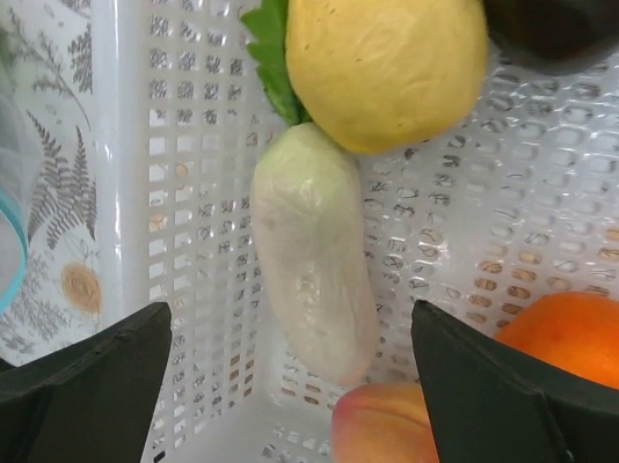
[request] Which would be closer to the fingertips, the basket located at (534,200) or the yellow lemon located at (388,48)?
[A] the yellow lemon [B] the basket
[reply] A
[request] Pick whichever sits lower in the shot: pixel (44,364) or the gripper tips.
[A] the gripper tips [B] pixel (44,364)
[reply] B
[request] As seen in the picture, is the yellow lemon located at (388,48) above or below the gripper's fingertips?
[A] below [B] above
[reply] B
